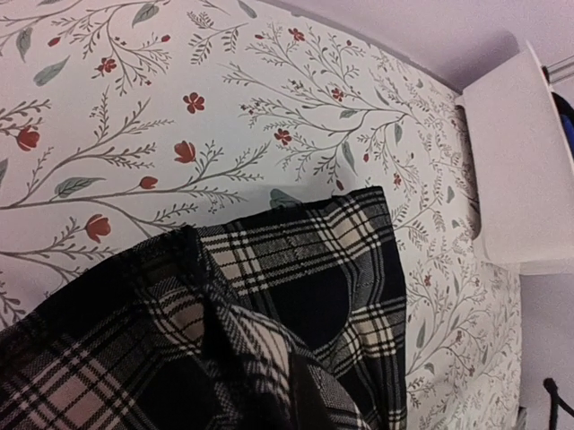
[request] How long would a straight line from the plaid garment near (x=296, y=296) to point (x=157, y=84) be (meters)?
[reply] It comes to 0.170 meters.
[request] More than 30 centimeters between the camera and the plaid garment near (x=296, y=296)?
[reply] no
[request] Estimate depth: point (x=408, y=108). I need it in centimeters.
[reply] Around 35.2 centimeters.
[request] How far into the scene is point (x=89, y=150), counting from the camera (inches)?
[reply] Roughly 6.2 inches.
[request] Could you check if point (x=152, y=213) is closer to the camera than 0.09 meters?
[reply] no
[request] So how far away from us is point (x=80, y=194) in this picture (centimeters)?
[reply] Point (x=80, y=194) sits about 15.2 centimeters away.
